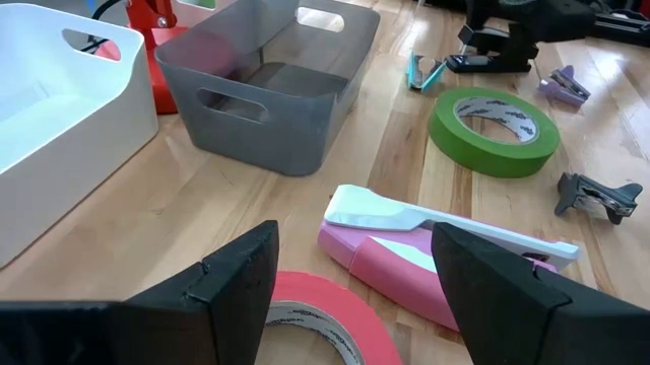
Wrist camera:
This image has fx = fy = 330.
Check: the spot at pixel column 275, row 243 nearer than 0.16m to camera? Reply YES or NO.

YES

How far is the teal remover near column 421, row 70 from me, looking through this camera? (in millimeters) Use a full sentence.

Seen from the camera, the teal remover near column 421, row 70 lies at a depth of 437mm.

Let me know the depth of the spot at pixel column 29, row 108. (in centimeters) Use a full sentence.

From the viewpoint of this photo, the spot at pixel column 29, row 108 is 29.9cm away.

